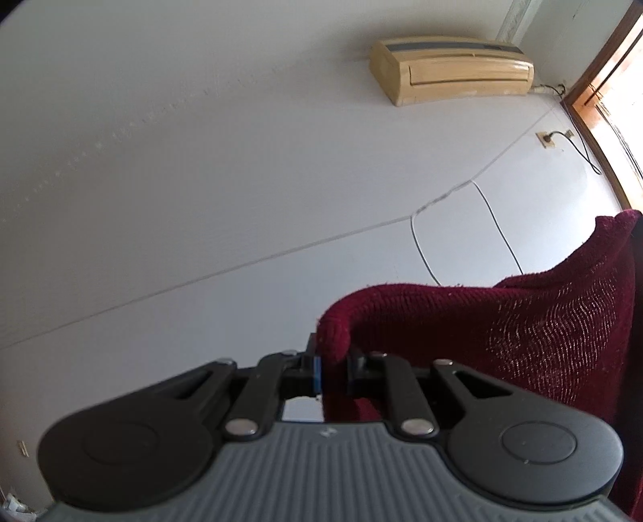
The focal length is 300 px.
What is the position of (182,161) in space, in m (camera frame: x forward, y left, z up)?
(0.987, 0.548, 0.390)

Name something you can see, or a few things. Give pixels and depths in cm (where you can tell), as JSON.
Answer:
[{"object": "beige air conditioner", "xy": [449, 68], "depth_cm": 96.7}, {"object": "dark red knitted garment", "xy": [534, 321]}]

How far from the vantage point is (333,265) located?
86.7 centimetres

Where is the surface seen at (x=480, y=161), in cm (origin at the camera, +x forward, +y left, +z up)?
(99.2, -57.8, 39.5)

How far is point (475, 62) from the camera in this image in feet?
3.130

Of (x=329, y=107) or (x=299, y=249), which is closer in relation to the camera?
(x=299, y=249)

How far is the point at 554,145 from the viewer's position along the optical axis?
103.5cm

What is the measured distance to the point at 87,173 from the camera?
39.29 inches

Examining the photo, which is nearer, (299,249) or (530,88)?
(299,249)

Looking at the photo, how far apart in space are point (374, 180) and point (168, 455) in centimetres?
98.3

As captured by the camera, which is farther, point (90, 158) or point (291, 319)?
point (90, 158)

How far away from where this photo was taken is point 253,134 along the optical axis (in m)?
1.021

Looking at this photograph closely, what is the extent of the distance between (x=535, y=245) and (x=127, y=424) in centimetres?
114.3

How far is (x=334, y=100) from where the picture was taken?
107.9 centimetres

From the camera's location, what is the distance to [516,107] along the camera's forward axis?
1111 millimetres

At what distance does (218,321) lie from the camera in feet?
2.656

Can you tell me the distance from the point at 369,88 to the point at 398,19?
42.4cm

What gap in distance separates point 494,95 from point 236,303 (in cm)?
145.2
